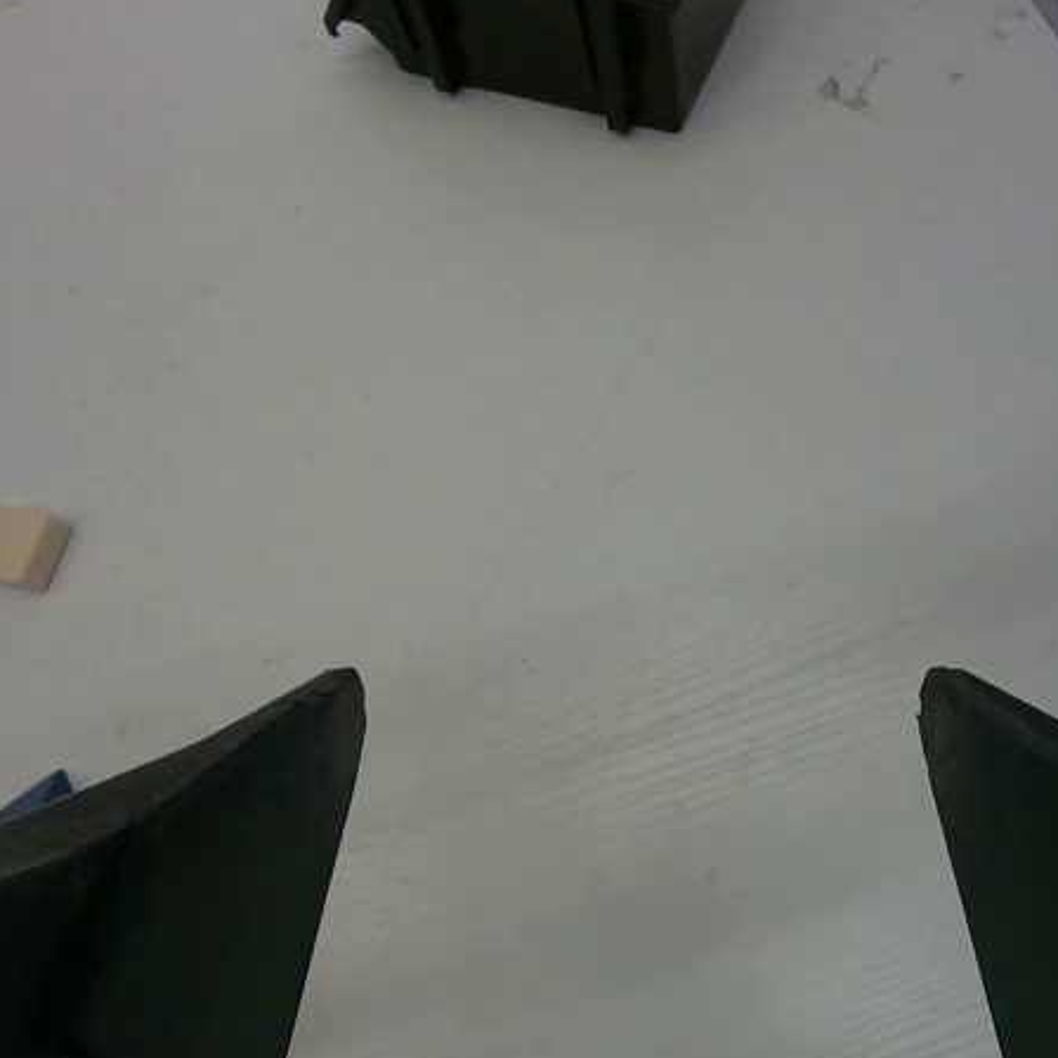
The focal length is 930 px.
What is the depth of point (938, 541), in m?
0.33
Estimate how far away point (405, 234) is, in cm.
39.8
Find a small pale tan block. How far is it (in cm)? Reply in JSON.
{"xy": [17, 544], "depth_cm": 35.9}
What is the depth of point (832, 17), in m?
0.41
